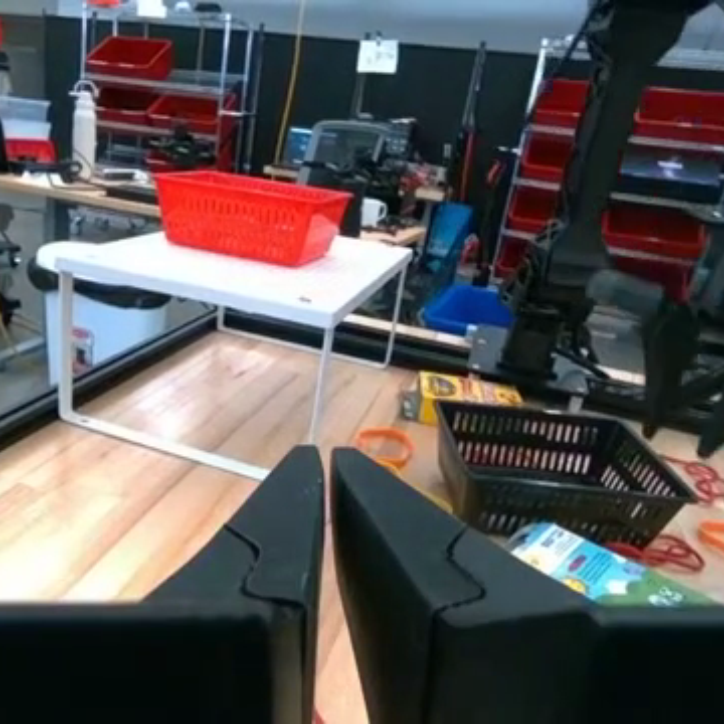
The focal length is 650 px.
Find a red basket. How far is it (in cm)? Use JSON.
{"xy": [260, 220], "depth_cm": 54.0}
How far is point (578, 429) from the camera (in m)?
0.535
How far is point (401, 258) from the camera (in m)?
0.637
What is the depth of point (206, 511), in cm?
43.5
